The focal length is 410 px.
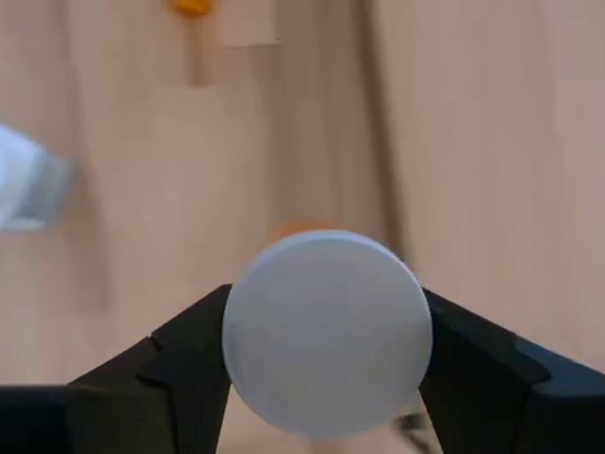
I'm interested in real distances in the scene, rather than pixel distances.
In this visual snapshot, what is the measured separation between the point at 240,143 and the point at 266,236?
0.217 ft

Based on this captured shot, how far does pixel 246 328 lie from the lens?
0.08 m

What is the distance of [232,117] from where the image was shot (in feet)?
0.91

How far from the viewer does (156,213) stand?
26.5 centimetres

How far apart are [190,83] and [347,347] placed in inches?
9.31

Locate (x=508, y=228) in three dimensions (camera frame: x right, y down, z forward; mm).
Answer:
(137, 1, 278)

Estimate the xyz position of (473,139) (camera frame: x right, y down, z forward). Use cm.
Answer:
(11.1, -5.7, 27.1)

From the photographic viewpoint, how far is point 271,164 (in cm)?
28.4

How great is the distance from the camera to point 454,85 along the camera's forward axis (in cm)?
26.8

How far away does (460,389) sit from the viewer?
7.8 centimetres

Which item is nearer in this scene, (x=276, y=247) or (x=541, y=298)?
(x=276, y=247)

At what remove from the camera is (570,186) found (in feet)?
0.95

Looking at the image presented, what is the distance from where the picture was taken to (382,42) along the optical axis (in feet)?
0.84

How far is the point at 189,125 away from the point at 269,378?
0.22 meters

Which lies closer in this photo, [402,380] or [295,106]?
[402,380]

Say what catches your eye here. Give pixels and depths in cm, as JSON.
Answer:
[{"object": "round cap", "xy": [325, 331], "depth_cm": 8.5}]

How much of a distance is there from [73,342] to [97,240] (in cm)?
6.6
